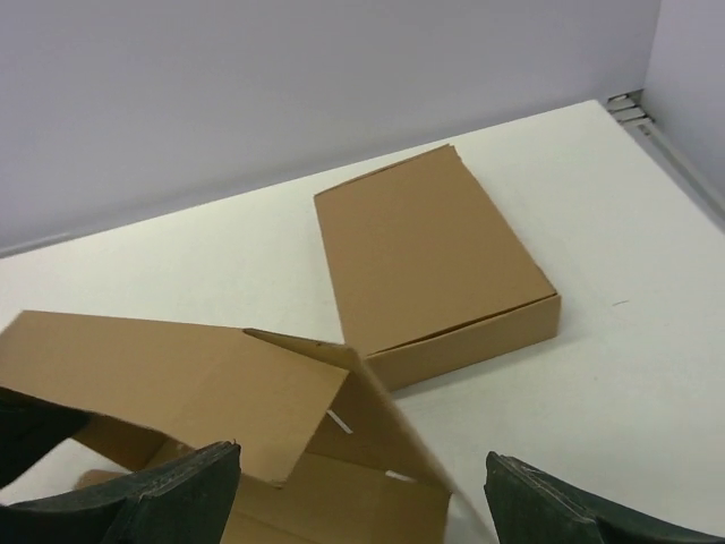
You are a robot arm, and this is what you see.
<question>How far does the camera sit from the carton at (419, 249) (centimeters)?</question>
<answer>37.8 centimeters</answer>
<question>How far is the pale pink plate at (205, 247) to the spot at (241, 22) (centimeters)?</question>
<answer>I don't see a pale pink plate.</answer>
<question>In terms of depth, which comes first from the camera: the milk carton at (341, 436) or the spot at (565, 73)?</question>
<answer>I can't spot any milk carton.</answer>
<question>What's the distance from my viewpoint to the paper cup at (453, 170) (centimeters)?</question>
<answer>I don't see a paper cup.</answer>
